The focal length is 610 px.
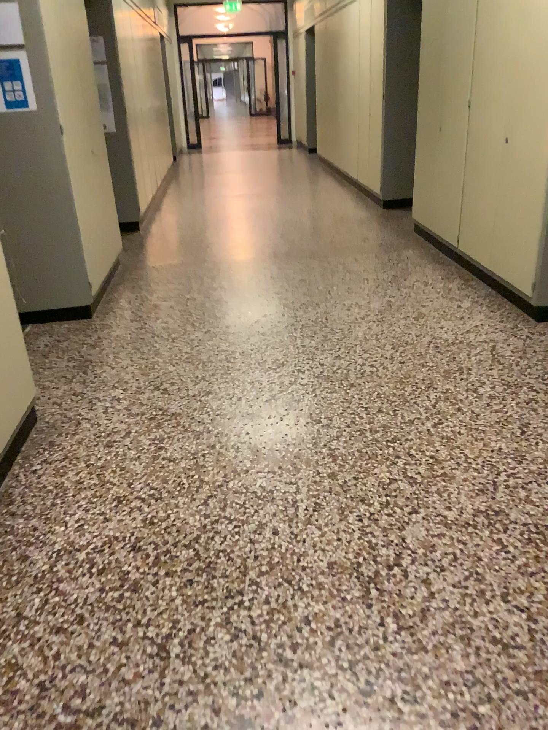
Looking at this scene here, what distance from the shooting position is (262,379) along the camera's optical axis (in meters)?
3.04

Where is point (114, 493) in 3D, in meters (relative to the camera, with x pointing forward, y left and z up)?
(2.24, 0.58, -0.50)

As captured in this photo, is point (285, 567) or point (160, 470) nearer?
point (285, 567)

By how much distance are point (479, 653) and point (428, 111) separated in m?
4.43

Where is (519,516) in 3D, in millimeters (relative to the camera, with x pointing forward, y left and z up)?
(2014, -818, -528)

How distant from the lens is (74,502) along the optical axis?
7.22 ft

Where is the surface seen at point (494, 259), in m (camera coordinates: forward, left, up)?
(3.92, -1.43, 0.63)

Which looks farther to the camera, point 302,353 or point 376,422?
point 302,353

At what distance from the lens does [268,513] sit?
2102mm

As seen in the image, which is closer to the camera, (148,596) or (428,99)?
(148,596)

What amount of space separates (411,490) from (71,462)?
1329 mm

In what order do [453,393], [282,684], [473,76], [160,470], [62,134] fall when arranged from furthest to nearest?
[473,76]
[62,134]
[453,393]
[160,470]
[282,684]

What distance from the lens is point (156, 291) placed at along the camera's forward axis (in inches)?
175

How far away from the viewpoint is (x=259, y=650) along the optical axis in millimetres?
1585

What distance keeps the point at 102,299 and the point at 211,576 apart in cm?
288

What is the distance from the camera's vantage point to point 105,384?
305 cm

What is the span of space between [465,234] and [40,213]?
2860 mm

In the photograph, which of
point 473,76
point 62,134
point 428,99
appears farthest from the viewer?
point 428,99

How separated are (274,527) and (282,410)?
2.59ft

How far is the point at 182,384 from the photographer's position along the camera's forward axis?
3.02 metres

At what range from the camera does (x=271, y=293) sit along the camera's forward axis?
14.0 feet

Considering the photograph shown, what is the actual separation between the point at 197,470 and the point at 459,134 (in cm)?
326

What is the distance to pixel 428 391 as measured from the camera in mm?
2840
